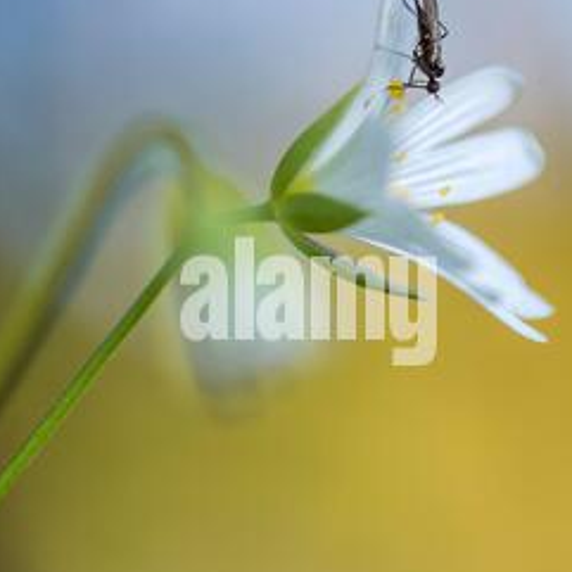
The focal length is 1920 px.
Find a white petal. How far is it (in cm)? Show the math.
Pixel: (456, 264)
Edge pixels: (376, 214), (544, 314)
Apparent span = √((544 − 376)² + (314 − 214)²) = 196 px
True span ≈ 1.1 cm
Depth = focal length × true span / apparent span = 1920 × 1.1 / 196 = 10.8 cm
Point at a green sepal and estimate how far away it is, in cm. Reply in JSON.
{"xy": [307, 145], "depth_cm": 9.8}
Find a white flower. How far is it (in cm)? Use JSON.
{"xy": [416, 164], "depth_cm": 10.5}
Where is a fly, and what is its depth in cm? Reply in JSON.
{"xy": [426, 36], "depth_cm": 11.1}
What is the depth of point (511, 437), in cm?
12.5
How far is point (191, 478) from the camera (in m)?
0.123
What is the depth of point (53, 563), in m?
0.123
